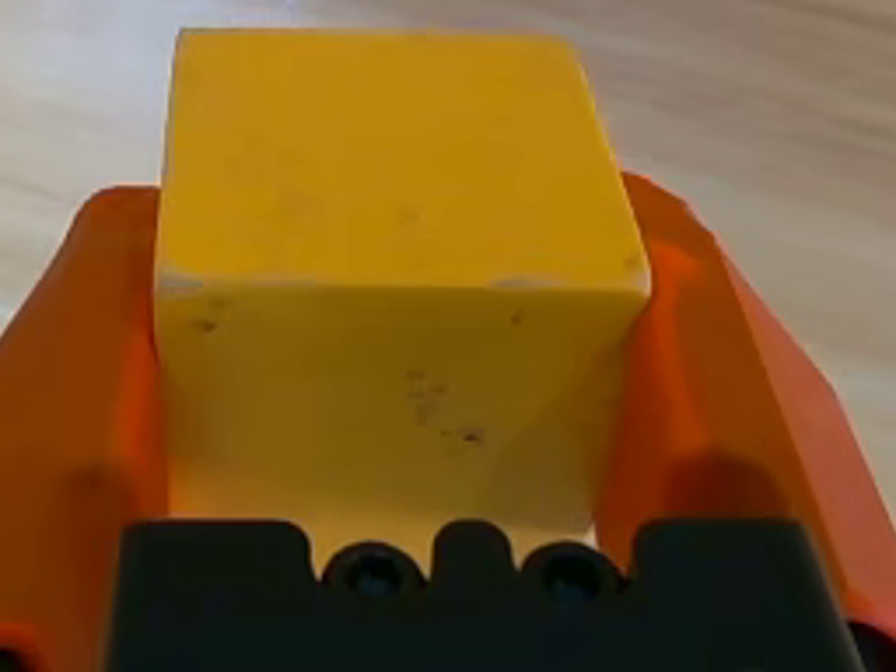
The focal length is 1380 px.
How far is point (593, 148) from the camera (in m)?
0.13
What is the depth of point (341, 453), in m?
0.12
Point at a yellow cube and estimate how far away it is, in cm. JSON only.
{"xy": [393, 229], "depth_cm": 11.7}
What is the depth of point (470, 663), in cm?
7.1
